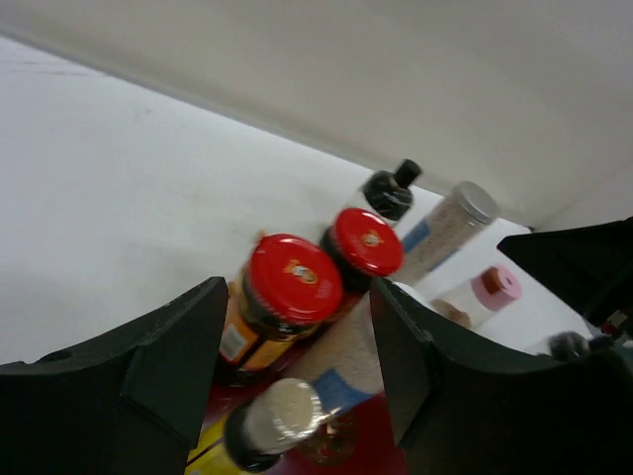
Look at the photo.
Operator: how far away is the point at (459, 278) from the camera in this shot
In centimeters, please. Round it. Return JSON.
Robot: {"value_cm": 59}
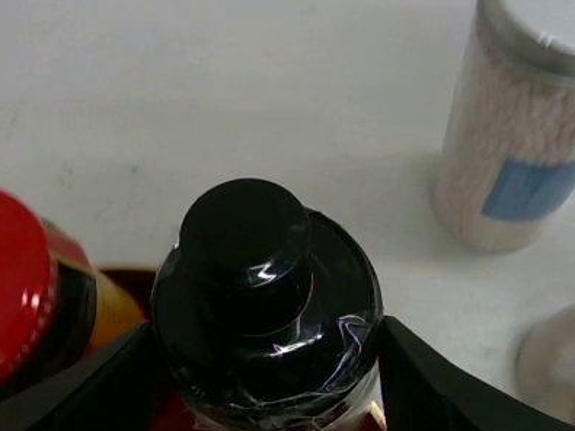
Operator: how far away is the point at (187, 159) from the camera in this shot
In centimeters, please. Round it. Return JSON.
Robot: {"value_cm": 33}
